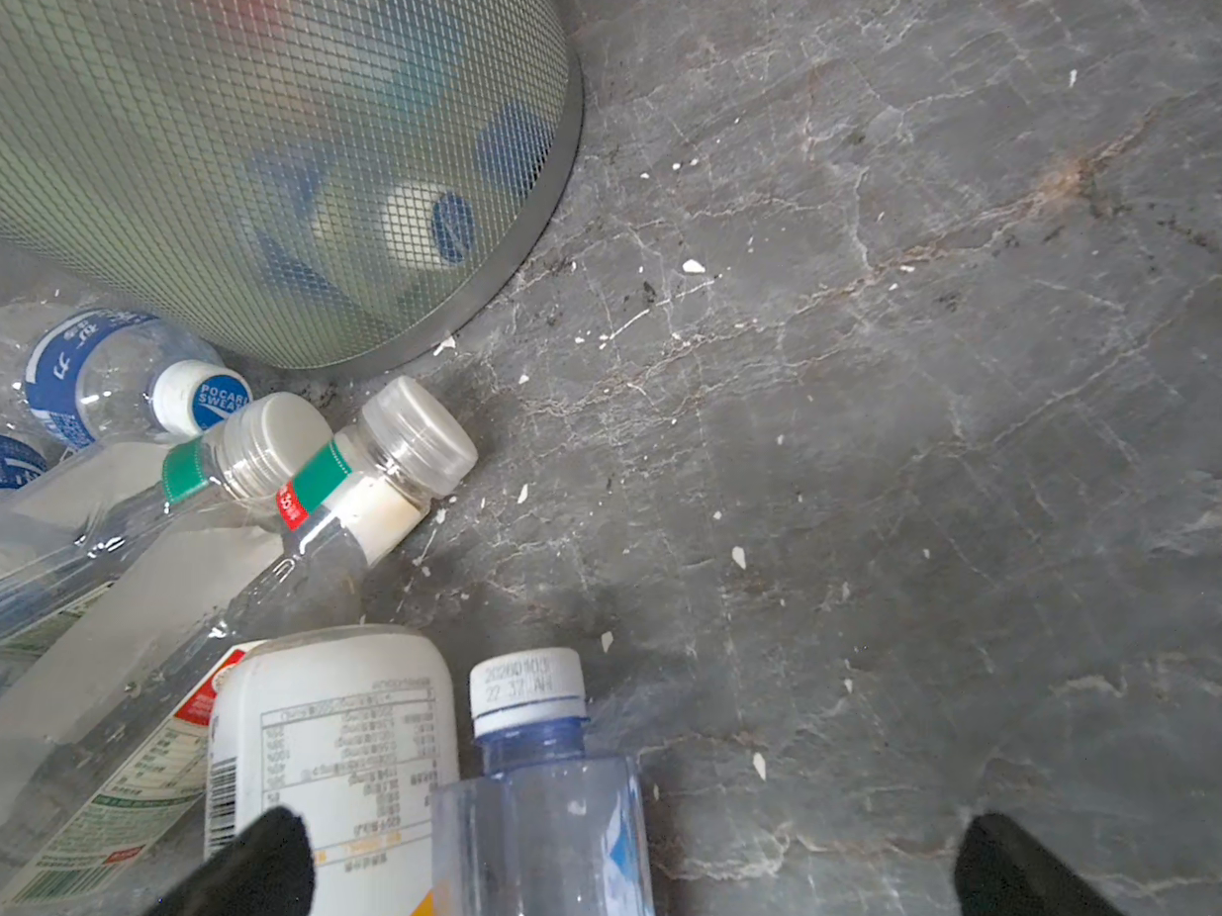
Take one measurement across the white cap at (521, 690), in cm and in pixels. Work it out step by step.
Actual size: about 3.1 cm
Edge pixels: (469, 700), (582, 679)
Size in the image = sqrt((582 - 469)^2 + (700 - 679)^2) = 115 px
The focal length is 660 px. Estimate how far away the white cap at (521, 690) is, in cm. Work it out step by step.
Distance = focal length * actual size / size in the image = 660 * 3.1 / 115 = 17.8 cm
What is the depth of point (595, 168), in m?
0.28
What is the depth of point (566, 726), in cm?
17.9
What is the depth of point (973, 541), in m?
0.19
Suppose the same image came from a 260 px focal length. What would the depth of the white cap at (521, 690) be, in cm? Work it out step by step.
Distance = focal length * actual size / size in the image = 260 * 3.1 / 115 = 7.0 cm
